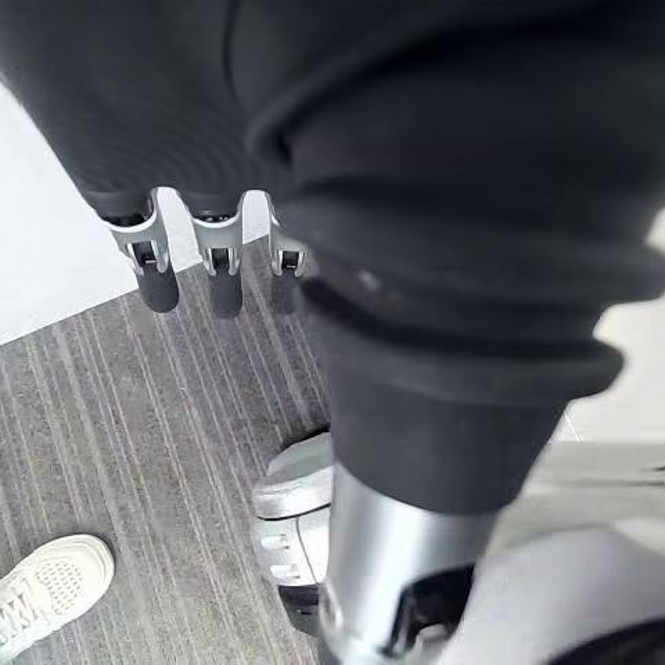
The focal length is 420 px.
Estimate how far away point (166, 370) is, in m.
0.615
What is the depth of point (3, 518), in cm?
60.8
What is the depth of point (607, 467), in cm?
20.9
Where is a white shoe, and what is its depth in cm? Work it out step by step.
Location: (67, 574)
Opposite edges: (11, 572), (50, 633)
Span in pixels = √((50 - 11)² + (633 - 572)²) = 72 px
Actual span ≈ 9.4 cm
Depth = focal length × actual span / span in pixels = 420 × 9.4 / 72 = 54.8 cm
